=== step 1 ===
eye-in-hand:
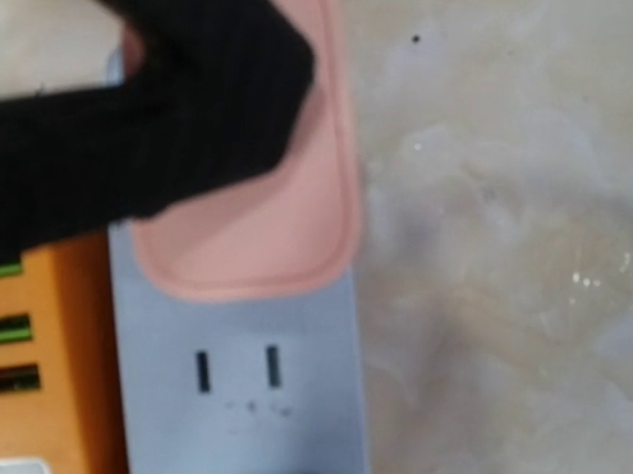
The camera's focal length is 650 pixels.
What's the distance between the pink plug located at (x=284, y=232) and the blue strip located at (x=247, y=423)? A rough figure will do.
0.05 metres.
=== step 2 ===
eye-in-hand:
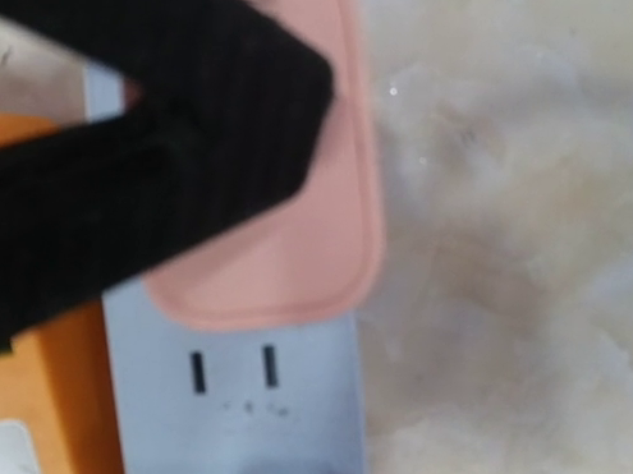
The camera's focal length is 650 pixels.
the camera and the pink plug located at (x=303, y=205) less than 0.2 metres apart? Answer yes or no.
Yes.
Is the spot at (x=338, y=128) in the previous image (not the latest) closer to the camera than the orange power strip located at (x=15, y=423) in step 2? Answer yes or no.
Yes.
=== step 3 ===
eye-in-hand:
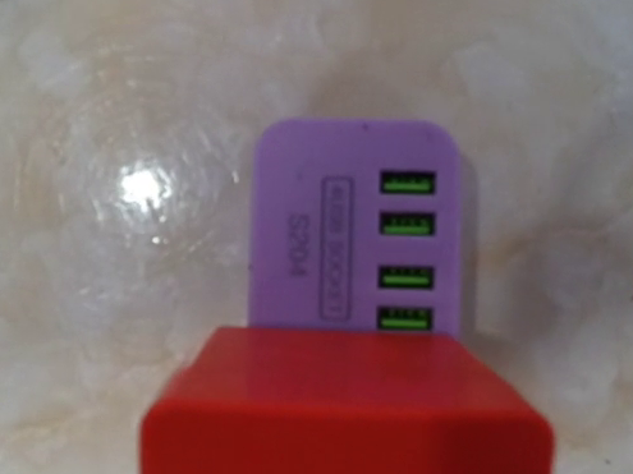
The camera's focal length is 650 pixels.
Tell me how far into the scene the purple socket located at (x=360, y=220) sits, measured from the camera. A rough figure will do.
0.15 metres.
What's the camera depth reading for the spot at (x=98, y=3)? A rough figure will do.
0.18 metres.
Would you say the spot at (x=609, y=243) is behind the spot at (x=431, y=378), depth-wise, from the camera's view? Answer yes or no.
Yes.
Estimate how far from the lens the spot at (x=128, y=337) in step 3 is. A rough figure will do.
0.18 metres.
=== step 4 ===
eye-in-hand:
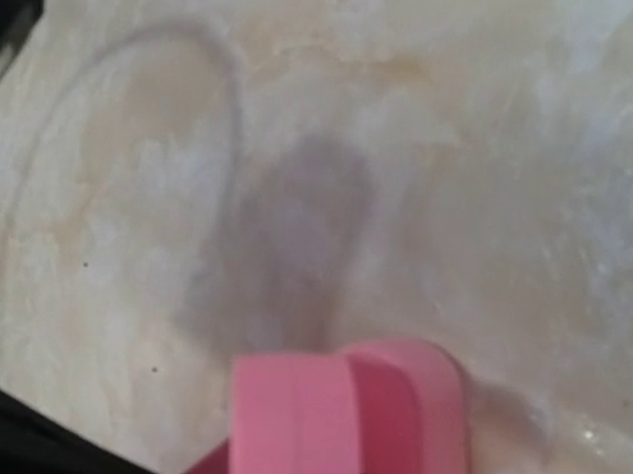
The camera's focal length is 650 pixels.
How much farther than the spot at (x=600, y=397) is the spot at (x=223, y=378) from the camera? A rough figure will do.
0.07 metres.
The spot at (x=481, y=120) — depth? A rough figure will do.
0.15 metres.
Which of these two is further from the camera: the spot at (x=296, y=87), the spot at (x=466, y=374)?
The spot at (x=296, y=87).
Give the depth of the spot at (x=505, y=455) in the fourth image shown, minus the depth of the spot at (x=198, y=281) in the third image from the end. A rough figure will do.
0.07 metres.
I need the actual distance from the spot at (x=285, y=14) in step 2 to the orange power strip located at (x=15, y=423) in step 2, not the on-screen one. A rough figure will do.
0.09 metres.
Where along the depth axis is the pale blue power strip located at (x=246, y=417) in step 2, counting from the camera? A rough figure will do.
0.11 metres.
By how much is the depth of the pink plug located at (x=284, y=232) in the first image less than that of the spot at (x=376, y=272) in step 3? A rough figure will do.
0.07 metres.
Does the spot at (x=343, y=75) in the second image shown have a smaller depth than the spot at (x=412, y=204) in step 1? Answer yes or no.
Yes.
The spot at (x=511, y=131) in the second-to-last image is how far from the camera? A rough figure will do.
0.18 metres.
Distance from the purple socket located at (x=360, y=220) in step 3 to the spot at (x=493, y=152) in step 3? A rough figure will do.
0.05 metres.
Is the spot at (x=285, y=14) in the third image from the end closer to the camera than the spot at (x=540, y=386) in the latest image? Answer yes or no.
Yes.
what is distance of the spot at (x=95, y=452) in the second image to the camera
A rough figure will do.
0.12 metres.
